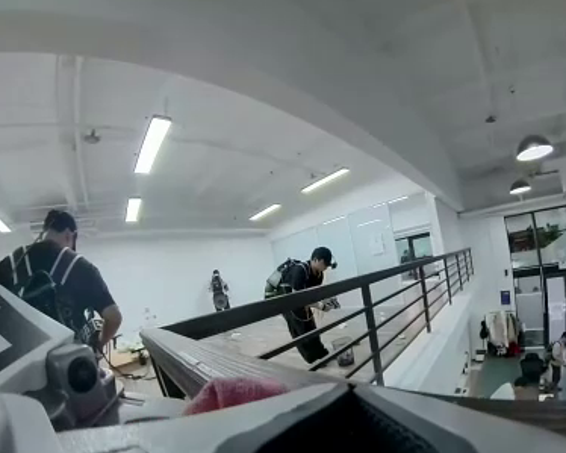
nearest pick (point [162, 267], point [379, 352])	point [379, 352]
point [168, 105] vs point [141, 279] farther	point [141, 279]
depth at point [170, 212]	6.10m
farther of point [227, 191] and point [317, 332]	point [227, 191]
